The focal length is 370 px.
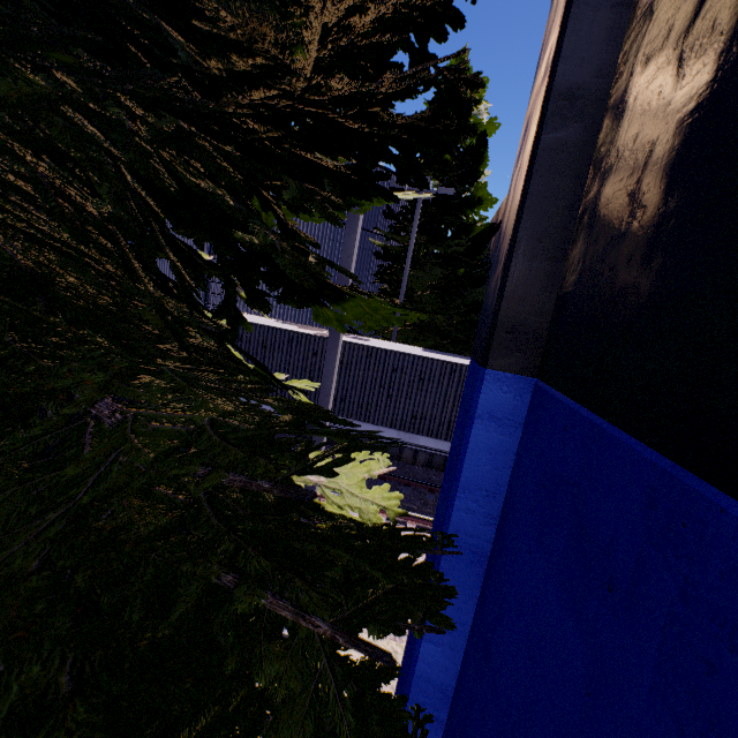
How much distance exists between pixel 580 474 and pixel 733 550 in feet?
3.52

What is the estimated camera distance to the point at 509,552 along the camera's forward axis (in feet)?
10.4

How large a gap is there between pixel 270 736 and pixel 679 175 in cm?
331

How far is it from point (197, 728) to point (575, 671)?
2375 millimetres

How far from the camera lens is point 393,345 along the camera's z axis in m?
12.4

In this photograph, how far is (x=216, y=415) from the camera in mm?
1394

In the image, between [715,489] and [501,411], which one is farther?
[501,411]

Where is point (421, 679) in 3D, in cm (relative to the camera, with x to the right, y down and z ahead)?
(58, 344, 409)

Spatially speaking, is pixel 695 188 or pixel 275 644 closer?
pixel 695 188

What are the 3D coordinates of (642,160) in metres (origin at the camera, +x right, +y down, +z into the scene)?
(1.65, -1.25, 2.22)

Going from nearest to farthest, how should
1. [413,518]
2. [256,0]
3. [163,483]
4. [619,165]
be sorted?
1. [163,483]
2. [256,0]
3. [619,165]
4. [413,518]

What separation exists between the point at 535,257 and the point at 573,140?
0.98 metres

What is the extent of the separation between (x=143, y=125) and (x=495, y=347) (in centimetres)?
301

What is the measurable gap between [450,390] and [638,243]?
8.90m

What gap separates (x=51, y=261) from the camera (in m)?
1.19

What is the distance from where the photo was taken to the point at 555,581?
2.25m

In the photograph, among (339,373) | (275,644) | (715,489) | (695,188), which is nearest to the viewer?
(715,489)

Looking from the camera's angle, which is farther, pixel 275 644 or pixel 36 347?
pixel 275 644

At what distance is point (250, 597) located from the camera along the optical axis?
0.94 metres

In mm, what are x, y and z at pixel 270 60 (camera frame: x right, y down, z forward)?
(-315, -985, 1178)

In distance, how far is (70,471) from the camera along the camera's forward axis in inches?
40.7

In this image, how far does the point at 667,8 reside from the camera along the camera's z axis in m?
2.31

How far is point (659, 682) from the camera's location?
132cm
